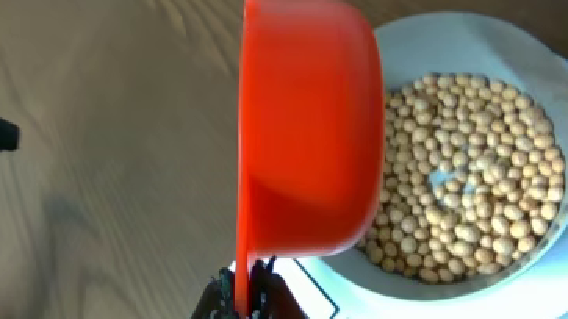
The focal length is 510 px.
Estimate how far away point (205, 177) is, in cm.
38.5
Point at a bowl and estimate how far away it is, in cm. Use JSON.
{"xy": [443, 41], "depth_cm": 22.0}
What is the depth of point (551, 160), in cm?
20.3
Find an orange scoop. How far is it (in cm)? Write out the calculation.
Pixel: (310, 72)
Endpoints: (239, 155), (382, 159)
Size in the image = √((382 - 239)² + (159 - 155)²) = 143 px
Physical size ≈ 2.8 cm
Depth = focal length · physical size / size in the image = 510 · 2.8 / 143 = 10.0 cm
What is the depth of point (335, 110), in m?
0.096
